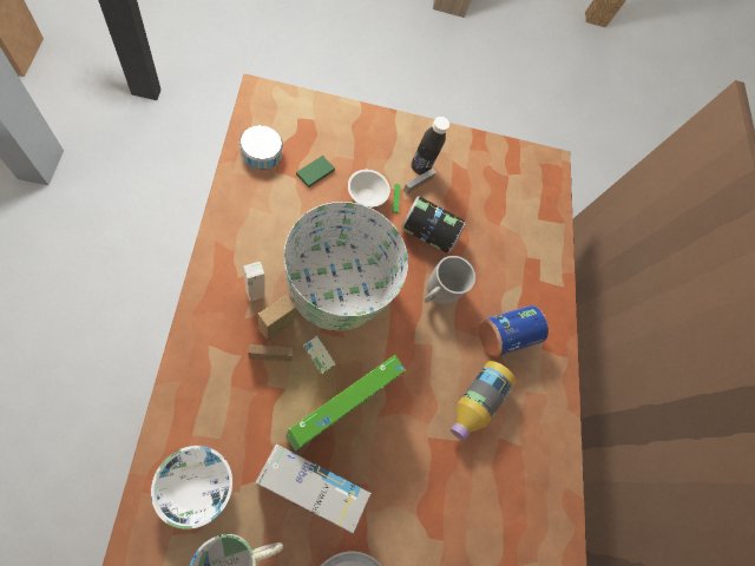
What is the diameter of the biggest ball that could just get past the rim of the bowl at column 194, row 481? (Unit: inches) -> Approx. 4.2in.
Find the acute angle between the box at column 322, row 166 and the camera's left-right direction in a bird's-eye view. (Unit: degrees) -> Approx. 43°.
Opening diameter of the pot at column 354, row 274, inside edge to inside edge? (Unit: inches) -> Approx. 8.1in.
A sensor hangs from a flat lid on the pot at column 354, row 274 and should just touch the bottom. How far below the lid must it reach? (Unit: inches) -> Approx. 5.1in.
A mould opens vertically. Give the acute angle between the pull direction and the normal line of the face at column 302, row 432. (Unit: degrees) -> Approx. 0°.
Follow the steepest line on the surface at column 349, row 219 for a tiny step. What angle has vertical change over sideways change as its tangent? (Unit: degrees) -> Approx. 85°.
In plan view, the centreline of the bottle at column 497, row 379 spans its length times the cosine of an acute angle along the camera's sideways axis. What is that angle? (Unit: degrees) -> Approx. 51°.
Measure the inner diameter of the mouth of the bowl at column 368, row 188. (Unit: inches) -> Approx. 3.0in.
